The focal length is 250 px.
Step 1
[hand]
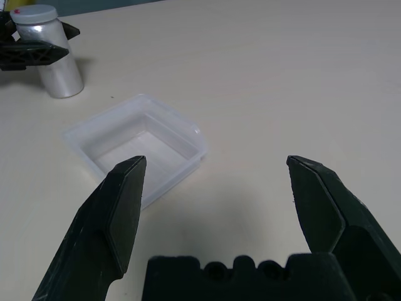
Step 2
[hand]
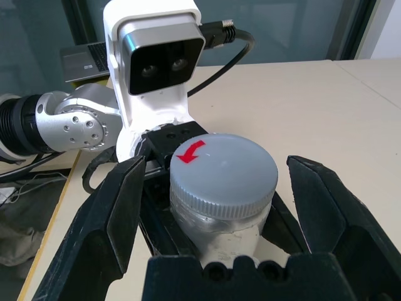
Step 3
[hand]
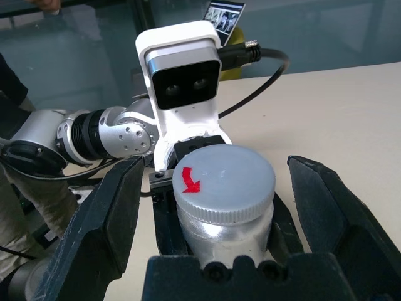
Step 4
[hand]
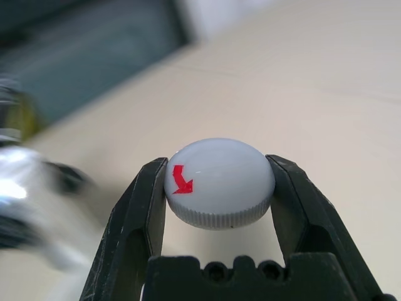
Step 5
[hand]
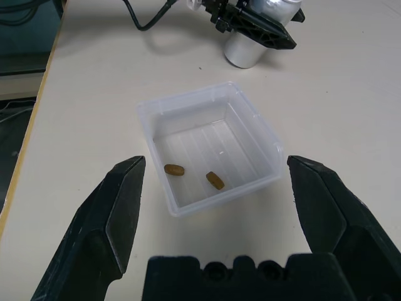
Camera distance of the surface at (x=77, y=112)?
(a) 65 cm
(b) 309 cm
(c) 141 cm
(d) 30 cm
(d) 30 cm
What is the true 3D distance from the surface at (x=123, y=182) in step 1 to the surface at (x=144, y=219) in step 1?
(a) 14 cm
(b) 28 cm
(a) 14 cm
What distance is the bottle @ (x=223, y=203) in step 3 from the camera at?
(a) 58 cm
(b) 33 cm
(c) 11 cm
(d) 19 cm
(c) 11 cm
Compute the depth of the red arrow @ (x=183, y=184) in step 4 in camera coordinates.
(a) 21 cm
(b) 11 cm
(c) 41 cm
(b) 11 cm
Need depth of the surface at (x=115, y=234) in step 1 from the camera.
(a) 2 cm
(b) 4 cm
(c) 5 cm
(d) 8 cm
(d) 8 cm
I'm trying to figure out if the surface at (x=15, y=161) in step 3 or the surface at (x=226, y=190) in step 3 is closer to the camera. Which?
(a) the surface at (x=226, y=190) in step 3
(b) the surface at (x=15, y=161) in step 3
(a) the surface at (x=226, y=190) in step 3
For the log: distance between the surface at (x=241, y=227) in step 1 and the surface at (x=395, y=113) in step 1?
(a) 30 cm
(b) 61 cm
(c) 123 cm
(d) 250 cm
(a) 30 cm
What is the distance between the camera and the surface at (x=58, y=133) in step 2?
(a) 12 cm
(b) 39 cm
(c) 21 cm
(c) 21 cm
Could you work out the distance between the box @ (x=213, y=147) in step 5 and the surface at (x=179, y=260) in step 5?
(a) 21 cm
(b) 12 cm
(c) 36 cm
(a) 21 cm
